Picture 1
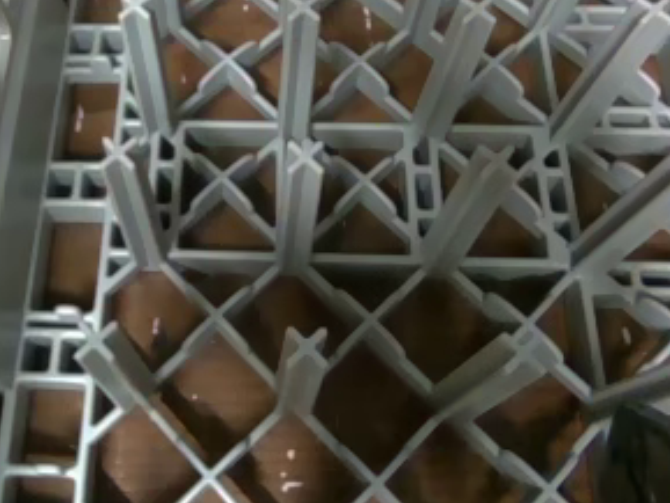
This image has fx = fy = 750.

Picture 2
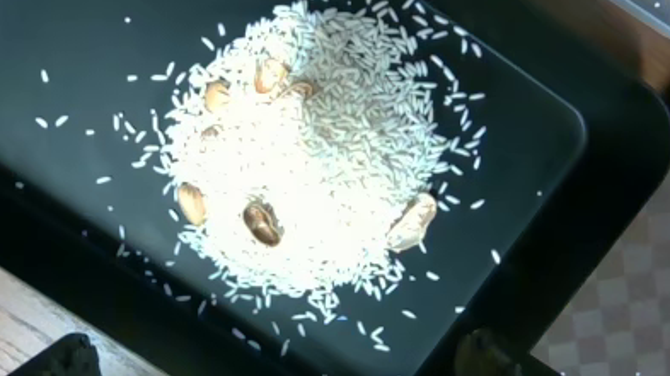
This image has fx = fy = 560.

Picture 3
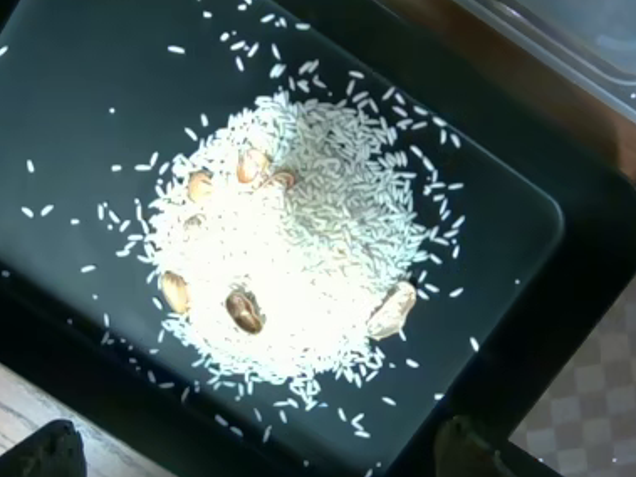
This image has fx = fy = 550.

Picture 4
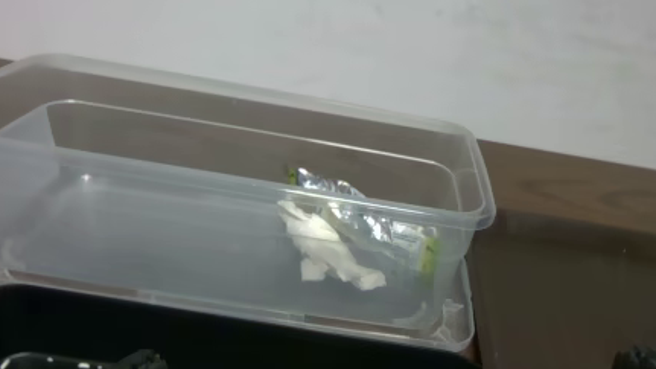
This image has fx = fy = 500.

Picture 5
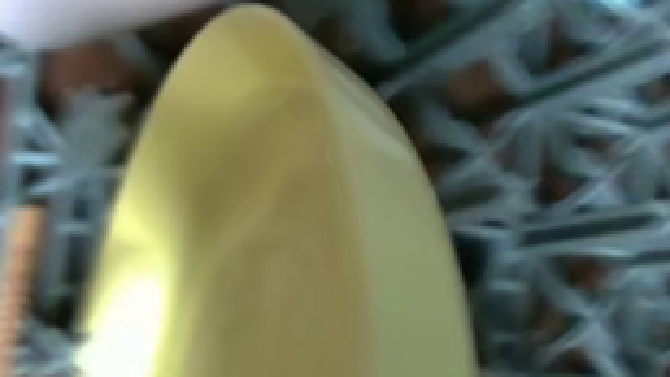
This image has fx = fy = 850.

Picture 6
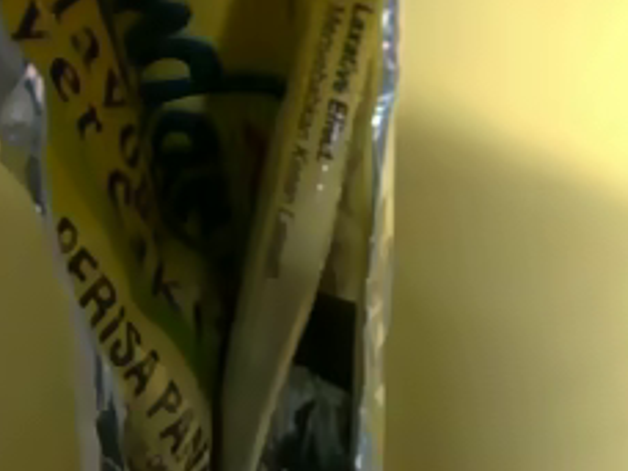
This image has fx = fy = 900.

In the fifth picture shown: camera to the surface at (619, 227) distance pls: 329 mm
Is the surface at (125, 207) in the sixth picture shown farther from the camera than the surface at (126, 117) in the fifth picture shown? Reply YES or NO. NO
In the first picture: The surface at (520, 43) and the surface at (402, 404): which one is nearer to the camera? the surface at (402, 404)
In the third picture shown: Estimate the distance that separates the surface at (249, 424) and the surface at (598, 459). 160 mm
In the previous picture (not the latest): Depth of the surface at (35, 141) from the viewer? 261 mm
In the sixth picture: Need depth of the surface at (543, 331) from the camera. 104 mm
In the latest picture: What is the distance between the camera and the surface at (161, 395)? 89 mm
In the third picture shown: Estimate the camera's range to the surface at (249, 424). 242 mm
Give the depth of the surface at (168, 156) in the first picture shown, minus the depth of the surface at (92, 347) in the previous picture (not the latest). 51 mm
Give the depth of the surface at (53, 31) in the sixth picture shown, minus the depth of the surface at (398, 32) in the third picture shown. -118 mm
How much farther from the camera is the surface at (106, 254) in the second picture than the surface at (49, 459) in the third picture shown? 156 mm
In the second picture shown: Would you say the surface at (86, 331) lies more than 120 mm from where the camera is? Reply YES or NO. YES
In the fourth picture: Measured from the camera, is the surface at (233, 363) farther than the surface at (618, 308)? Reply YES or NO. NO
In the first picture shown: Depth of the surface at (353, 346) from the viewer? 282 mm
